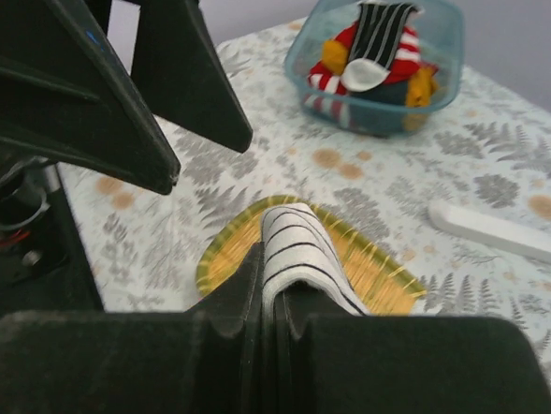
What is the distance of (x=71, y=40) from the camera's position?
0.359 feet

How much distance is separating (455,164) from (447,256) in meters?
0.157

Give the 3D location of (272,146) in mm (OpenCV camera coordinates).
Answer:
(-4, -89, 541)

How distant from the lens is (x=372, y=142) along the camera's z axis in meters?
0.544

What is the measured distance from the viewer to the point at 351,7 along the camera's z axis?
27.30 inches

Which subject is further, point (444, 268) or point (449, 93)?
point (449, 93)

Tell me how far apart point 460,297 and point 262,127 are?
35.5cm

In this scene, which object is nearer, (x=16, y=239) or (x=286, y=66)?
(x=16, y=239)

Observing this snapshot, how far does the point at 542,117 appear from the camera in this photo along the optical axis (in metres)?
0.578

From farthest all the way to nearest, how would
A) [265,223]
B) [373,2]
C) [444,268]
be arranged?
[373,2] → [444,268] → [265,223]

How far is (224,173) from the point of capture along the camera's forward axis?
508 millimetres

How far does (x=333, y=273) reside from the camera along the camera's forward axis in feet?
0.334

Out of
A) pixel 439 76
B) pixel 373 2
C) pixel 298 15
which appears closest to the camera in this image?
pixel 373 2

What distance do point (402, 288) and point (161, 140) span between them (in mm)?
316

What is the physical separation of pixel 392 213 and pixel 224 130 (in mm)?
327

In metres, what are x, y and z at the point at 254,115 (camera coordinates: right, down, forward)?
(-0.033, -0.146, 0.586)

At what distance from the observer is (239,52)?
704mm

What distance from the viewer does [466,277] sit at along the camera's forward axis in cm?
40.8

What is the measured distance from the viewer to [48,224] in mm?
452

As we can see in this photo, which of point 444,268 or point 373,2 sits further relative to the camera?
point 373,2

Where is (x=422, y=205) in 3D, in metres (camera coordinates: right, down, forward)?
(0.188, -0.002, 0.471)

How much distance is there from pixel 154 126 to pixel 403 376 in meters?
0.111

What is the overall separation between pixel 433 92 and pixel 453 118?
0.190 feet
